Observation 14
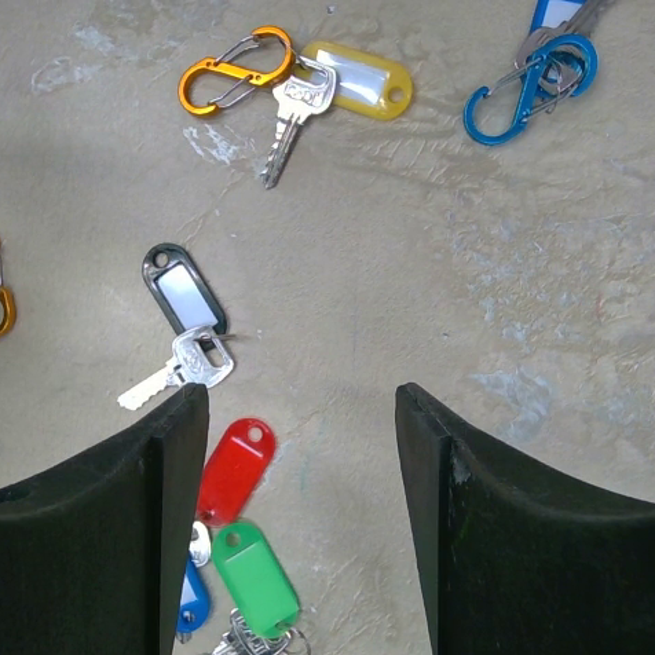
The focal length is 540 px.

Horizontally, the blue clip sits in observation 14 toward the right.
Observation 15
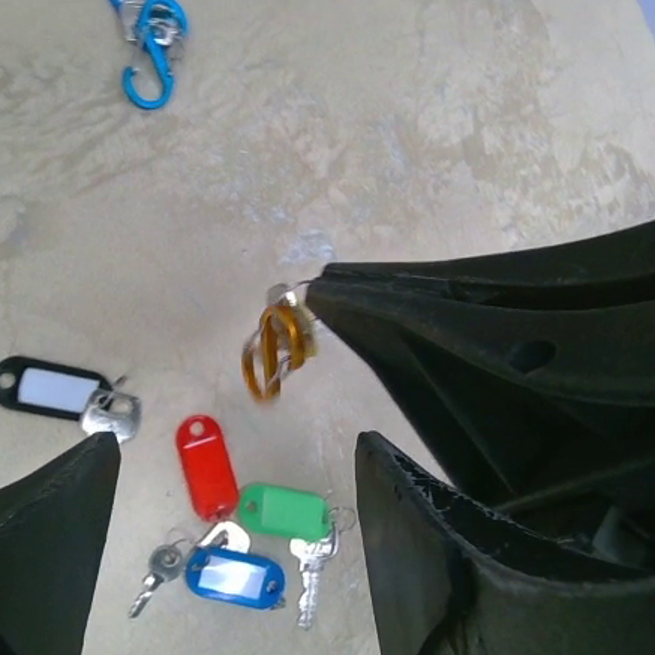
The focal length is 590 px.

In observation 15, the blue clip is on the left.
